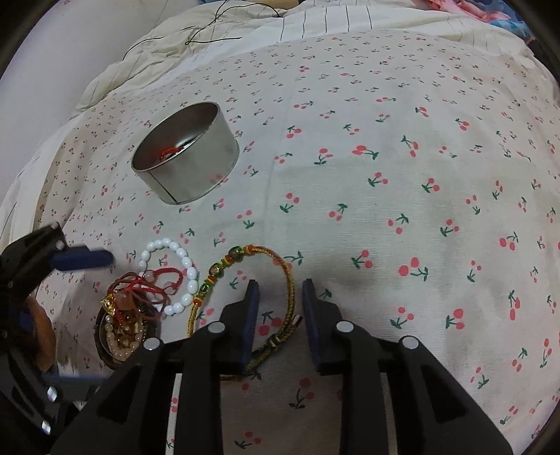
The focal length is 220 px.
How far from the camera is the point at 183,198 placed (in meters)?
0.176

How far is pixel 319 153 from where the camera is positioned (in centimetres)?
14.5

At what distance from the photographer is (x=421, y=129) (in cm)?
12.4

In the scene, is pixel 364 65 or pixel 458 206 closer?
pixel 458 206

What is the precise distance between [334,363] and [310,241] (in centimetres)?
7.4

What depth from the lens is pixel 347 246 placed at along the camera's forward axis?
11.8cm

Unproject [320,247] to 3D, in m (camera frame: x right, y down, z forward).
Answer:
(0.023, 0.007, 0.123)

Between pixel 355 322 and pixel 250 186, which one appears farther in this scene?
pixel 250 186

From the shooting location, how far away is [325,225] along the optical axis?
0.125m

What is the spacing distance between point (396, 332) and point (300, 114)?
18.7cm

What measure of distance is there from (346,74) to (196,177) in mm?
208

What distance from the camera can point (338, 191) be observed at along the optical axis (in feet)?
0.422

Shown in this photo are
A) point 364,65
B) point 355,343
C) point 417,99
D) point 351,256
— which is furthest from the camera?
point 364,65

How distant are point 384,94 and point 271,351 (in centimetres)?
22.6

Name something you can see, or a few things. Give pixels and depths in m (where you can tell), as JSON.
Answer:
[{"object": "braided gold-and-green cord bracelet", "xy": [244, 276]}, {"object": "cherry-print sheet", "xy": [403, 175], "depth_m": 0.118}, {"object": "white bead bracelet", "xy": [192, 273]}, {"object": "round metal tin", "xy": [185, 153], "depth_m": 0.143}, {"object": "black cable", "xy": [213, 41]}]

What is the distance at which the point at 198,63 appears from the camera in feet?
1.337

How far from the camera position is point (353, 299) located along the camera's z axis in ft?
0.350

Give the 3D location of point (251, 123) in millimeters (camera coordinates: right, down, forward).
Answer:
(-30, -115, 200)
